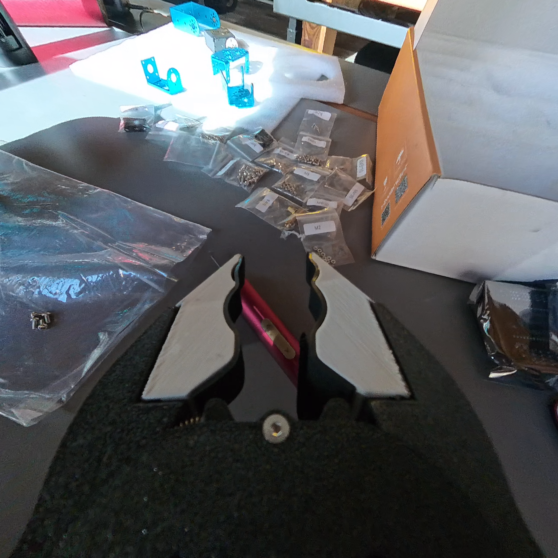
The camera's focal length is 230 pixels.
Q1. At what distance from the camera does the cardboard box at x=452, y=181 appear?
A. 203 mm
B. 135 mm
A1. B.

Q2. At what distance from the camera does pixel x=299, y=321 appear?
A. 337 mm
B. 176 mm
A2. B.

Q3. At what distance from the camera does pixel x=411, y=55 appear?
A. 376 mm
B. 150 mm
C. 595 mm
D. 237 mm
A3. D.

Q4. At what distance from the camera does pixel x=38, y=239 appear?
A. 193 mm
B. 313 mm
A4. A.

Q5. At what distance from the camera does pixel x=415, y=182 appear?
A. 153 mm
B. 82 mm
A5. A.

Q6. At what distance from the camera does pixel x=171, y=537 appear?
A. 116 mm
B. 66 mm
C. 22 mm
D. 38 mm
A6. D.

